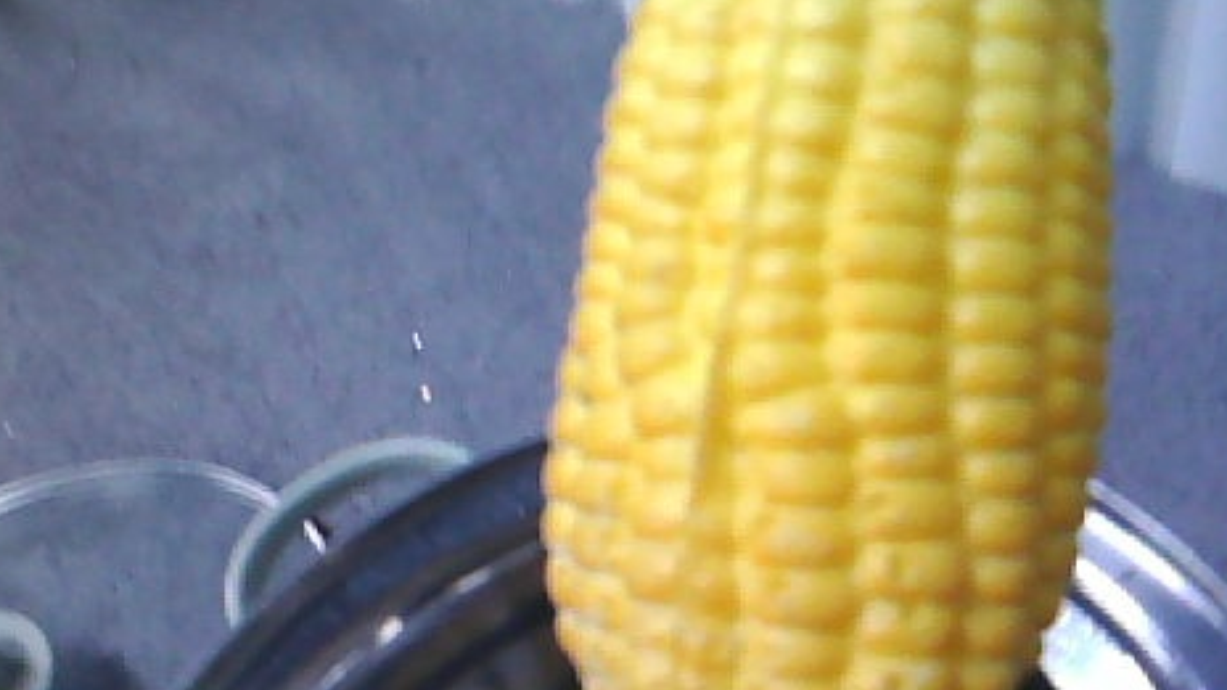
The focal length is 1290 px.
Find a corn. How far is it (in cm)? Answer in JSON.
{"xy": [829, 426], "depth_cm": 7.8}
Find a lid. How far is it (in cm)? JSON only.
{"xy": [22, 675], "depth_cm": 45.6}
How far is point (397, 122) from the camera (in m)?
0.703
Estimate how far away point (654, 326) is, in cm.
8.2
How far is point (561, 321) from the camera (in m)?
0.562
